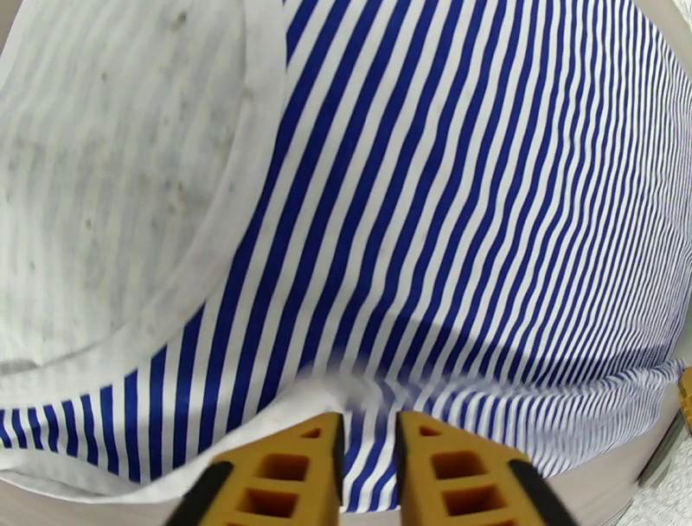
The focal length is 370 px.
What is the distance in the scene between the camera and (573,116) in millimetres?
137

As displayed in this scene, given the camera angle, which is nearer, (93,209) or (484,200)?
(93,209)

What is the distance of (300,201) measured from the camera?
10.4 cm

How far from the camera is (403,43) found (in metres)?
0.105

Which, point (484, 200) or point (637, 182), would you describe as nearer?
point (484, 200)

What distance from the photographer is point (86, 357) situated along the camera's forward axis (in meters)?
0.087

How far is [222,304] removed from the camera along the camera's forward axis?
10.1 cm

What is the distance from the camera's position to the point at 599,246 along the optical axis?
0.159 metres

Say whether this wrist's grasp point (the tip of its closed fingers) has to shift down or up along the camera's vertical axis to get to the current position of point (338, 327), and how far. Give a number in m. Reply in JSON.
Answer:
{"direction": "up", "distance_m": 0.026}

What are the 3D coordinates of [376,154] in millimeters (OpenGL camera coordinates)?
(6, 32, -110)

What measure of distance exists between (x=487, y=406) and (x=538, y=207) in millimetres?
90

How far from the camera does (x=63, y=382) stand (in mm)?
84

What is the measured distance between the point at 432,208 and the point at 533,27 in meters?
0.104

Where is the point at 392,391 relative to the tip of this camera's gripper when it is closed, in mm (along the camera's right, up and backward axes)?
(11, 0, -37)

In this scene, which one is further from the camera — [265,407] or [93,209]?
[265,407]

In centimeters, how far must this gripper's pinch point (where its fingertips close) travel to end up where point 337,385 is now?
2.9

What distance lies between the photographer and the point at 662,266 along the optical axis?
20.3cm

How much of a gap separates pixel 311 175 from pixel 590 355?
0.612ft

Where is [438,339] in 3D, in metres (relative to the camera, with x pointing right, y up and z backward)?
(0.031, -0.030, -0.130)

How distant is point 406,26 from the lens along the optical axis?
0.343 feet

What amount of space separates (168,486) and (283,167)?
0.409 ft

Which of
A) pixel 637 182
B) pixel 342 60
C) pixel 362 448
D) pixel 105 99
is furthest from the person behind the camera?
pixel 637 182

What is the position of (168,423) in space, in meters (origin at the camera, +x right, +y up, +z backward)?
(-0.063, -0.055, -0.100)

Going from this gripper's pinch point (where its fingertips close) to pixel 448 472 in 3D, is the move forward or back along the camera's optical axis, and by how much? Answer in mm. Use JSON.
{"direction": "back", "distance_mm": 20}

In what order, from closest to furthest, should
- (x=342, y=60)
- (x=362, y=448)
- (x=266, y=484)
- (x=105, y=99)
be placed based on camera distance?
(x=266, y=484) → (x=105, y=99) → (x=342, y=60) → (x=362, y=448)

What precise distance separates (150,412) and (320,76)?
0.120 m

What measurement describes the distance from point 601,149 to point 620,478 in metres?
0.430
